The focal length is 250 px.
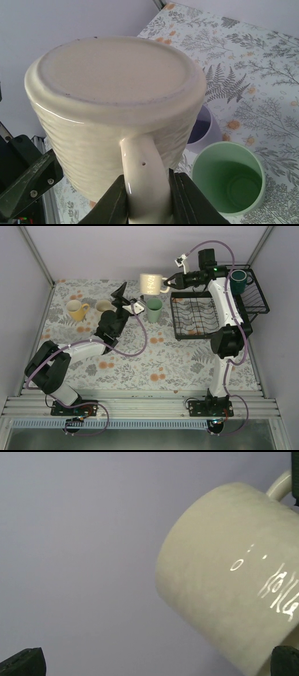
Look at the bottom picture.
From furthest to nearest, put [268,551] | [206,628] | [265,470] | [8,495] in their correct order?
[265,470] → [8,495] → [206,628] → [268,551]

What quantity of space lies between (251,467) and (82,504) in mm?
335

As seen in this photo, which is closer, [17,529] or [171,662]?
[17,529]

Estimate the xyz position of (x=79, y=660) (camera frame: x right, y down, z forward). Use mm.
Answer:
(-129, 178, 454)

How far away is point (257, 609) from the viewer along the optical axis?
0.124 m

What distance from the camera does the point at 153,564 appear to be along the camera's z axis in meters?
0.469

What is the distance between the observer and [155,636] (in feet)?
1.537

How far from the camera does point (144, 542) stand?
0.466m

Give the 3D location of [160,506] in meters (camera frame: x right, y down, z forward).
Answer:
(0.021, -0.108, 0.470)

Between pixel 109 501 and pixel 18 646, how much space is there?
30.8cm

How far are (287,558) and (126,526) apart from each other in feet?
1.193

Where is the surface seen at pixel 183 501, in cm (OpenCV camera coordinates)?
(6.6, -11.8, 47.5)

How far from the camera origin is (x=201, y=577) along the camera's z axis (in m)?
0.141

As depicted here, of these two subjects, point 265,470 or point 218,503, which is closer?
point 218,503

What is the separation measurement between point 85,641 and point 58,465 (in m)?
0.322

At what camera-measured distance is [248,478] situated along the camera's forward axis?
48.8cm

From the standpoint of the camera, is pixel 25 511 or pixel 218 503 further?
pixel 25 511

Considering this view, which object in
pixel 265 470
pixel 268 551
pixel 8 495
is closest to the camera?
pixel 268 551

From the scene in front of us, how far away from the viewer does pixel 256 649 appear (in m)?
0.125

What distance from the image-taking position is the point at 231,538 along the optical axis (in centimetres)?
13.6

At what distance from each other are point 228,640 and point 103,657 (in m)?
0.371

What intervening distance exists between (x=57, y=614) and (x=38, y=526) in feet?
0.529

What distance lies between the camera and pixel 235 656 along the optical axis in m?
0.137
